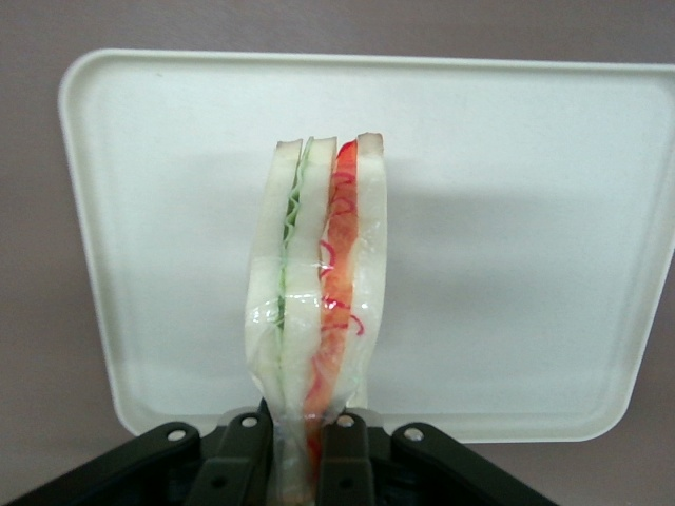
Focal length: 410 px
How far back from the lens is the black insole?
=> This image doesn't seem to have a black insole in it.
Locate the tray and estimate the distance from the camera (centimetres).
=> (527, 211), 26.5 cm
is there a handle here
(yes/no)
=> no
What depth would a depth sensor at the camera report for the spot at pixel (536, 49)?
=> approximately 23.6 cm
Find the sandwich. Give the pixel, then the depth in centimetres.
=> (317, 286), 12.6 cm
